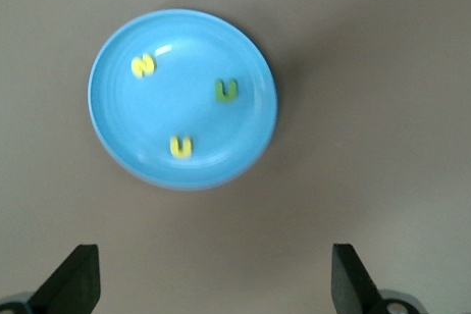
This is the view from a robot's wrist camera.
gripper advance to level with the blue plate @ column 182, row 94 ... 0.274 m
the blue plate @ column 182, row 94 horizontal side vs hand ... left
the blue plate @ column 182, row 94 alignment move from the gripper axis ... 0.054 m left, 0.048 m up
